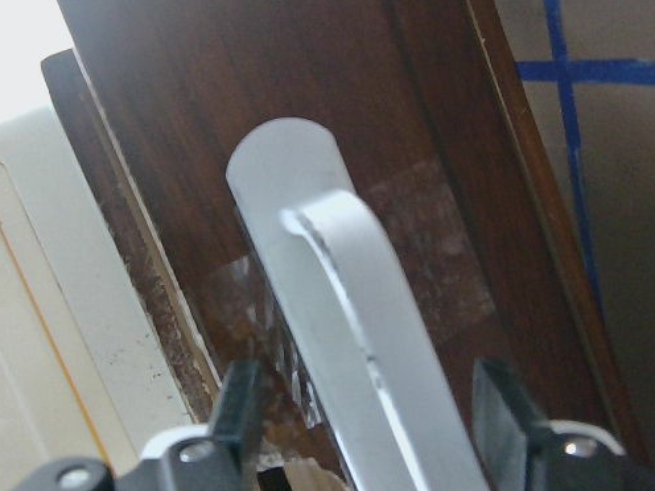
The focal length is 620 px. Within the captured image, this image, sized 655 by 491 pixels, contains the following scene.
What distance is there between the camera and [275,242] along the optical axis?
15.0 centimetres

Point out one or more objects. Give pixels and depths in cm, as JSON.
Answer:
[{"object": "handle", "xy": [345, 306], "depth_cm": 12.8}]

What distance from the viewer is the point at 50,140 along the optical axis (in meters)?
0.262

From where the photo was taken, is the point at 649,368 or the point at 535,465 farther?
the point at 649,368

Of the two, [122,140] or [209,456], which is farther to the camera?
[122,140]

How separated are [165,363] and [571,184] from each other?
20.6 centimetres

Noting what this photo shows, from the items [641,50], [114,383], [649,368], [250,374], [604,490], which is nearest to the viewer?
[604,490]

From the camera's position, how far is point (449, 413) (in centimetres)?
13.2

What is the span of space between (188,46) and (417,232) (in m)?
0.077

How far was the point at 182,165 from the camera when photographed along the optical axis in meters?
0.149

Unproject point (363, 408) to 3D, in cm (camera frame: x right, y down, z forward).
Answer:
(0.9, 4.1, 15.7)

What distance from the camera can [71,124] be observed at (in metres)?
0.261

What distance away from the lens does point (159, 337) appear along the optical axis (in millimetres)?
274

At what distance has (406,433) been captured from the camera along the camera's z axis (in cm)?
12.9

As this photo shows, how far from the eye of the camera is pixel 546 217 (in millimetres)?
305

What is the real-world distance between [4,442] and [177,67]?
201mm

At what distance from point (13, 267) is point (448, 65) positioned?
0.214 m

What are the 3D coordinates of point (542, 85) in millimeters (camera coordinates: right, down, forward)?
(99, -74, 284)
